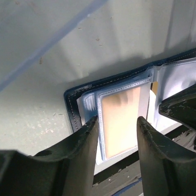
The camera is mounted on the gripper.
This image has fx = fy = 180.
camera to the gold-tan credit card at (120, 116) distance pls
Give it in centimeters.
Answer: 16.4 cm
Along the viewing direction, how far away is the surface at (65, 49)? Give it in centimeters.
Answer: 11.7 cm
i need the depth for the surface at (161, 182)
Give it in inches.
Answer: 2.4 in
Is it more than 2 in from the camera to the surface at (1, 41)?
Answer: yes
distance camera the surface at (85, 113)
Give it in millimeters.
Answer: 148 mm
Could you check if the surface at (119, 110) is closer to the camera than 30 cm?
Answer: yes
